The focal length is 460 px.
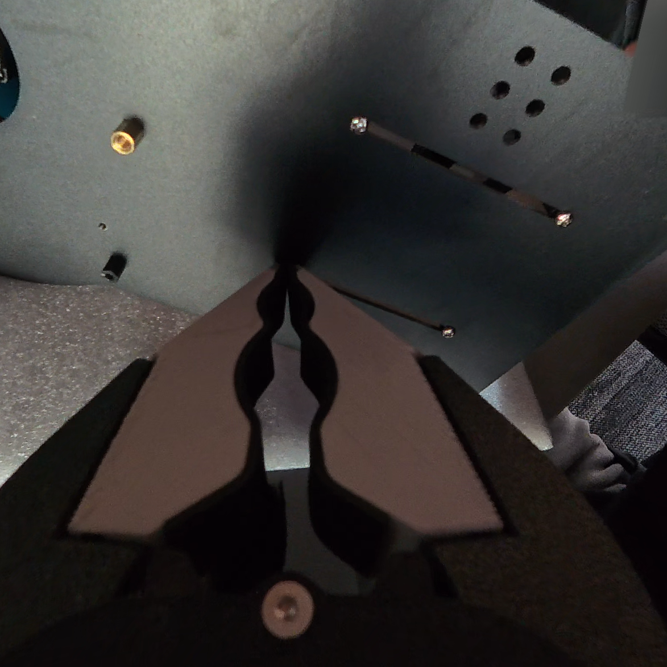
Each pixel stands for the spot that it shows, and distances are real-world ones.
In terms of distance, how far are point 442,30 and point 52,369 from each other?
0.513 ft

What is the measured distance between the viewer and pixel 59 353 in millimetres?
158

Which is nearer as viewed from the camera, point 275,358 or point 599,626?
point 599,626

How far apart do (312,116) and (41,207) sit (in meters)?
0.09

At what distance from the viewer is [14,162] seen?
0.12m

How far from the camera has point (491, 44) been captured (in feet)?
0.32

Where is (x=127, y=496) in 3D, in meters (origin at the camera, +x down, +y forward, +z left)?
(0.024, 0.066, 0.031)

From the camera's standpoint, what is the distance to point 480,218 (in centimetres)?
12.6

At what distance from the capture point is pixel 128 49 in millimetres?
98

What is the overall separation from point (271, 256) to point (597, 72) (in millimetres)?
91

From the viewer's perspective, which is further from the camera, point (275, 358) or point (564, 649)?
point (275, 358)

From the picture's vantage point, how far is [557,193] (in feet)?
0.39

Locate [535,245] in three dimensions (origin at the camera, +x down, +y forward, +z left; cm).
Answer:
(-2.5, 13.2, -5.5)

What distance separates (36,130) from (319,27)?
0.08m

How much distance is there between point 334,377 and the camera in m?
0.09

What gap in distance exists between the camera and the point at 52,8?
92mm

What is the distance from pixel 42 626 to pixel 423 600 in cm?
4.4

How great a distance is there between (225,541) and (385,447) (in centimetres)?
2.9

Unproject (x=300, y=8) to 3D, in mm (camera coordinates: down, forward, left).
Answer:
(-68, 92, 7)

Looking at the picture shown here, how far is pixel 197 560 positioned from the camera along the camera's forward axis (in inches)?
2.75
